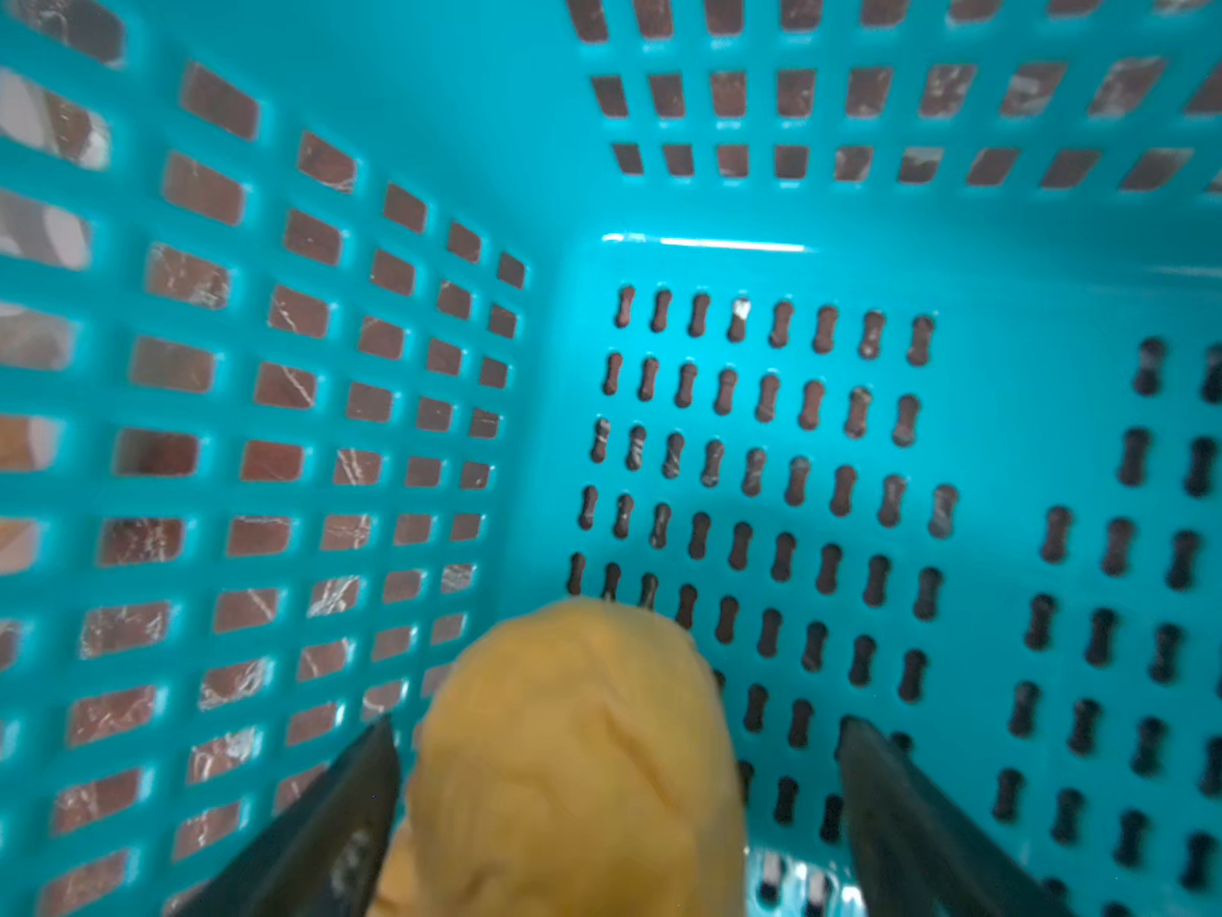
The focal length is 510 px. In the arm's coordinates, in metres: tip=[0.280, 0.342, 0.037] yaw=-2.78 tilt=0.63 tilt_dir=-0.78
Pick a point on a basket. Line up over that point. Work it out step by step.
Basket: pixel (835, 329)
Where the gripper would land: (619, 746)
Gap right in the picture ≈ 0.041 m
Gap up in the picture ≈ 0.075 m
Picture right, in the arm's axes = (cos(yaw), sin(yaw)) = (cos(-2.78), sin(-2.78)) = (-0.935, -0.354)
Picture up, in the arm's axes = (-sin(yaw), cos(yaw)) = (0.354, -0.935)
Move = gap right × picture right + gap up × picture up = 0.041 × (-0.935, -0.354) + 0.075 × (0.354, -0.935) = (-0.012, -0.085) m
Goal = tip + move = (0.280, 0.342) + (-0.012, -0.085) = (0.268, 0.257) m
Length of the move = √((-0.012)² + (-0.085)²) = 0.086 m
Lined up before moving (within 0.02 m)? 0.086 ≥ 0.02, so no
